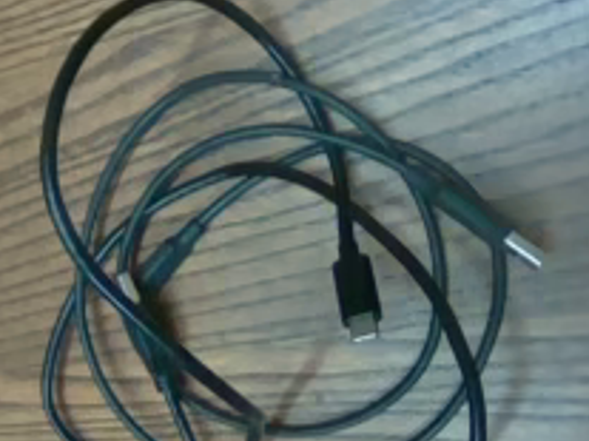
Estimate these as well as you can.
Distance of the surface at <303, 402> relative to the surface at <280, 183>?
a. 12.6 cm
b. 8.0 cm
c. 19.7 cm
b.
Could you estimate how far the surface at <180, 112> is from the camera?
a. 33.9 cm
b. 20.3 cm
a.
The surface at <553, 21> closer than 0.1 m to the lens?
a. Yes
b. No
b.
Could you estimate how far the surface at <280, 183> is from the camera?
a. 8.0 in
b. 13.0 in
b.
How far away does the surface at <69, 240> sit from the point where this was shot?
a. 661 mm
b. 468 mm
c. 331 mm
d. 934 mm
c.
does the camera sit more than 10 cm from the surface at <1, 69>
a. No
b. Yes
b.
